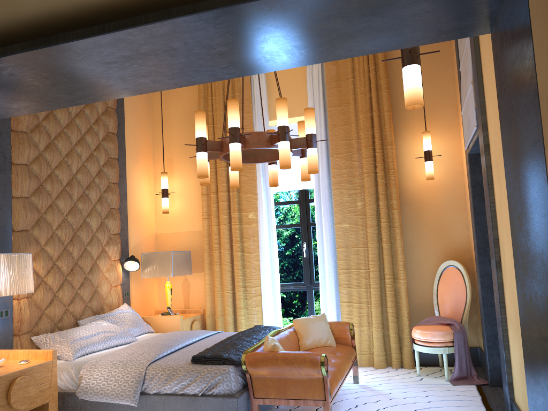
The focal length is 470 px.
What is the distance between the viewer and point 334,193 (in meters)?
5.54

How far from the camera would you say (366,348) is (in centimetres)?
532

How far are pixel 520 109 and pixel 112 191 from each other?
4681 mm

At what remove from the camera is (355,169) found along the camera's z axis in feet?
18.0

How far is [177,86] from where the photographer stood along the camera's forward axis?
2.21 m

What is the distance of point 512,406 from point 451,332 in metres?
1.30

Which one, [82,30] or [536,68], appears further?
[82,30]

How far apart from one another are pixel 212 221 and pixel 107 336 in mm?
2002

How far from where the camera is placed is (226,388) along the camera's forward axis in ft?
11.0

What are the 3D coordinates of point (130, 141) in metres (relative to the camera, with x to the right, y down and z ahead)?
(-1.80, -0.93, 5.97)

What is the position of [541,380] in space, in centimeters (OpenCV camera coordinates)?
(83, 51, 148)

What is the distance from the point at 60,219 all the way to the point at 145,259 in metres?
1.27

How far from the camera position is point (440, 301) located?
16.7ft

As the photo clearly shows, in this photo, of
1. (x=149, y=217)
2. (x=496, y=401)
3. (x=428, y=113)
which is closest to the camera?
(x=496, y=401)

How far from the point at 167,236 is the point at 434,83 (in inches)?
150

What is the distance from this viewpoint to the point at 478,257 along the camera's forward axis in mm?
4435

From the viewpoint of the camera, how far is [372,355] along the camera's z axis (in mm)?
5293

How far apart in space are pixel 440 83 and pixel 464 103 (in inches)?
49.8

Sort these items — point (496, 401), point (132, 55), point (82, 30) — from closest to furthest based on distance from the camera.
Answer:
point (82, 30), point (132, 55), point (496, 401)

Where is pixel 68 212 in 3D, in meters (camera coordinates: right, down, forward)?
(-2.04, -0.03, 4.71)

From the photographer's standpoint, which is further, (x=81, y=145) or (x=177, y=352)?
(x=81, y=145)

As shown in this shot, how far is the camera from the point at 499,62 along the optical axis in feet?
5.65

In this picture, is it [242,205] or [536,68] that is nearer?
[536,68]
